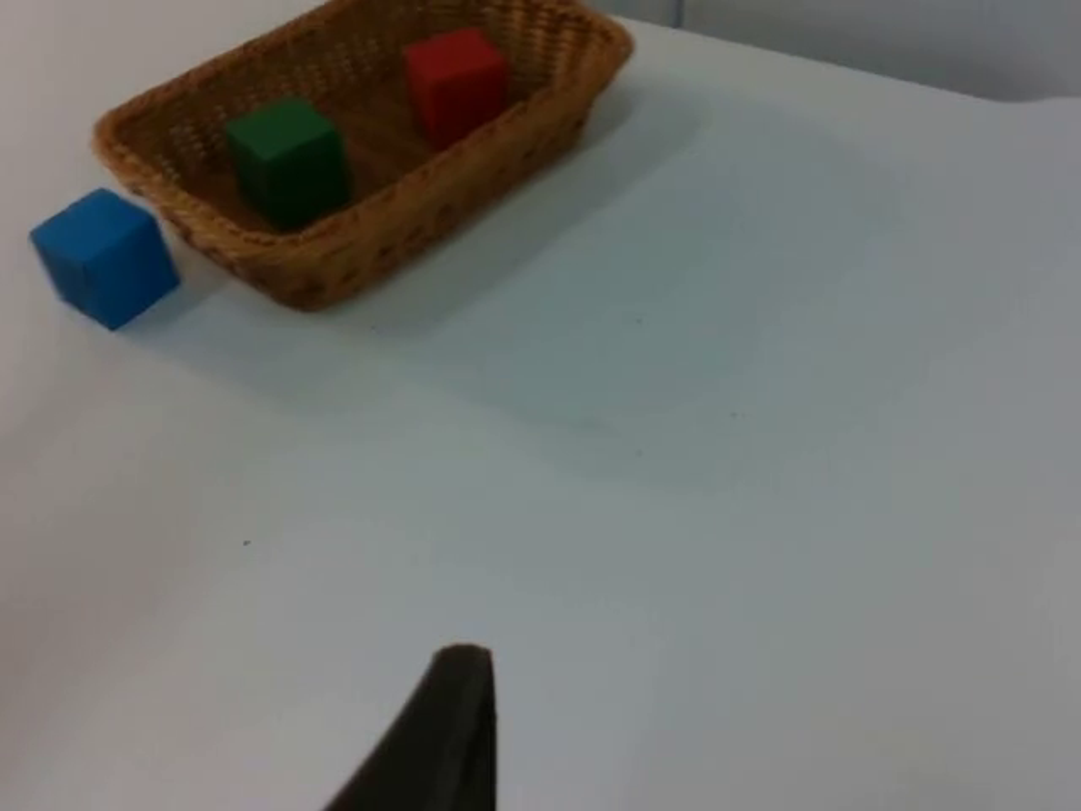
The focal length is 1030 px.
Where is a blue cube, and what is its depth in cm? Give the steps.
Pixel: (103, 252)
Edge pixels: (58, 290), (157, 226)
Apparent size = sqrt((157 - 58)^2 + (290 - 226)^2) = 118 px
True size: about 6.8 cm
Distance = focal length * true size / apparent size = 1030 * 6.8 / 118 = 59.4 cm
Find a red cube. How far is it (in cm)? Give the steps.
Pixel: (460, 75)
Edge pixels: (414, 101), (507, 68)
Apparent size = sqrt((507 - 414)^2 + (101 - 68)^2) = 99 px
True size: about 6.1 cm
Distance = focal length * true size / apparent size = 1030 * 6.1 / 99 = 63.5 cm
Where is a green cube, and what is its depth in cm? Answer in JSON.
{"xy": [287, 151], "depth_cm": 57.4}
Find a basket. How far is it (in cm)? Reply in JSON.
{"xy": [335, 58], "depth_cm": 68.3}
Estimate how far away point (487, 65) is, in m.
0.626
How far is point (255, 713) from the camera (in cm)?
42.2
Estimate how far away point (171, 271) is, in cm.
58.9
